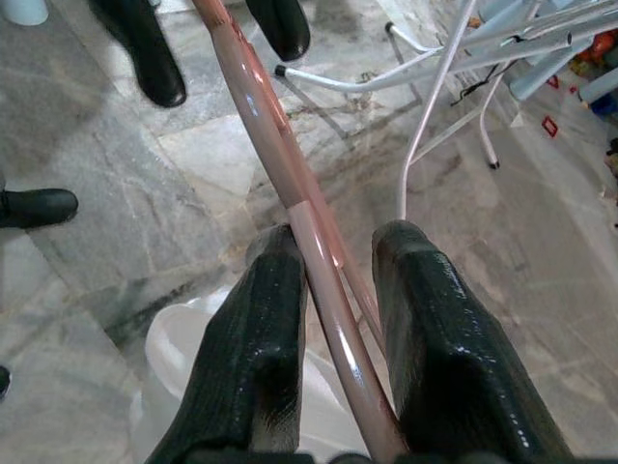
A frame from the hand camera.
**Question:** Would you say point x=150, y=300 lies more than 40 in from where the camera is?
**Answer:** Nope.

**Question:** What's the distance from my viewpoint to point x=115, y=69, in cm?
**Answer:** 91.0 cm.

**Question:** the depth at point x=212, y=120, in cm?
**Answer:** 96.6 cm.

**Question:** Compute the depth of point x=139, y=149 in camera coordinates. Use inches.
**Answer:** 34.4 in.

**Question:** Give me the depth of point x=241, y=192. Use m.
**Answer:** 0.939 m.

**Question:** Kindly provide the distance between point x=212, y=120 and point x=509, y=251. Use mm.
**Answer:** 989 mm.

